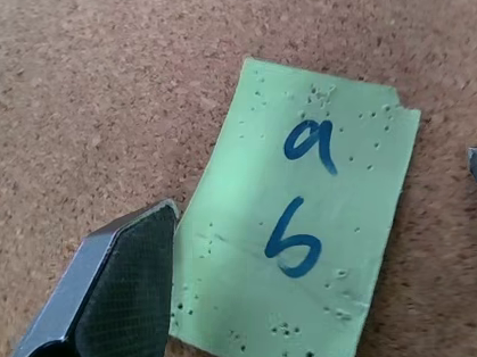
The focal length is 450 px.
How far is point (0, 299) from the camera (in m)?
0.124
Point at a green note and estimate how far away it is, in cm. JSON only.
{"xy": [281, 314], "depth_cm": 10.6}
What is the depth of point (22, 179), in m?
0.139
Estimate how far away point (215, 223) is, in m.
0.119
